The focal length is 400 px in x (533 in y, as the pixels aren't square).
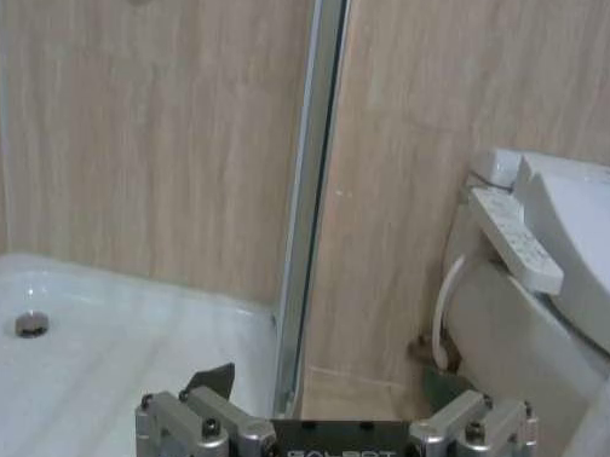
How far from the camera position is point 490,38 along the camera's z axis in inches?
40.25

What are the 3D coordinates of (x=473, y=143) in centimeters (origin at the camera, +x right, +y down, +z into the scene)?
(45.5, -17.2, 106.3)

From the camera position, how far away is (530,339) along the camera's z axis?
2.226 ft

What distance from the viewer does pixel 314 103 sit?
656 mm

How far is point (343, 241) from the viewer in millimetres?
1104

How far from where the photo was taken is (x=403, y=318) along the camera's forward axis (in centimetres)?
114.0

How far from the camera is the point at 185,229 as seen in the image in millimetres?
1101

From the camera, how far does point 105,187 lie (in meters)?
1.08

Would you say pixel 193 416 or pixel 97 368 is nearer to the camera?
pixel 193 416

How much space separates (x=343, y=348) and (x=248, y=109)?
574 mm

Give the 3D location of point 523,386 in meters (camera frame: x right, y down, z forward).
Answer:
(0.393, 0.213, 0.696)

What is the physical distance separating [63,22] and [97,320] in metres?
0.58

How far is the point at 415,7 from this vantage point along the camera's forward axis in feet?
3.32

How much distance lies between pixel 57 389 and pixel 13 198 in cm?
49.3

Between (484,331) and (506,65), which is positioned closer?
(484,331)

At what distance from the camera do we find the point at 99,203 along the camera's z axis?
109.2cm

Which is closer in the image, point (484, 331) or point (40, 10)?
point (484, 331)

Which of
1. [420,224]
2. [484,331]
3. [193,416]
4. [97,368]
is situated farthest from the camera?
[420,224]

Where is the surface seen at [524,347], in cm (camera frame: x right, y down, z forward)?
(39.1, 15.9, 69.1)

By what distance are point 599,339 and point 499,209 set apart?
0.27 metres

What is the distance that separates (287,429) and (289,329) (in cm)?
59.8

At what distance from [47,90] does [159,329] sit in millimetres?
552

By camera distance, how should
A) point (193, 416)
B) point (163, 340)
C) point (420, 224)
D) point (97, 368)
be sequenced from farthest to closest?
point (420, 224) > point (163, 340) > point (97, 368) > point (193, 416)
